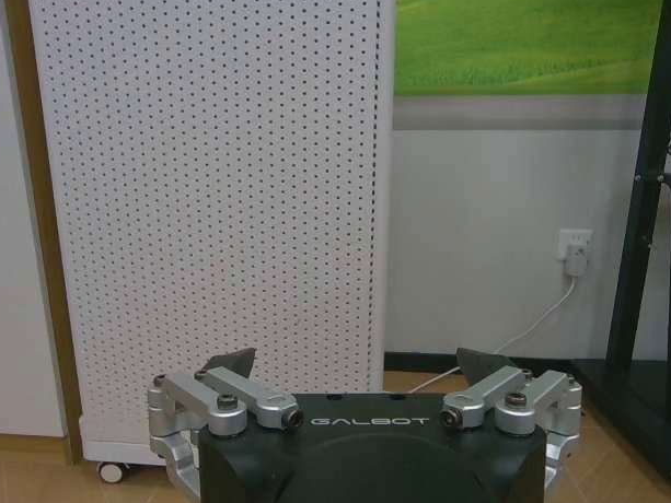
What is the distance between the wall socket at column 574, row 252 and the white perforated appliance at column 211, row 197, measured point to point? About 0.939m, straight-line.
Between the wall socket at column 574, row 252 and the white perforated appliance at column 211, row 197, which is nearer the lens? The white perforated appliance, by the look of it.
What is the distance between the camera and point column 388, row 339? It's roughly 1.258m from the lens.
Between point column 574, row 26 and point column 235, row 150, what's the distance? 0.915m or so.
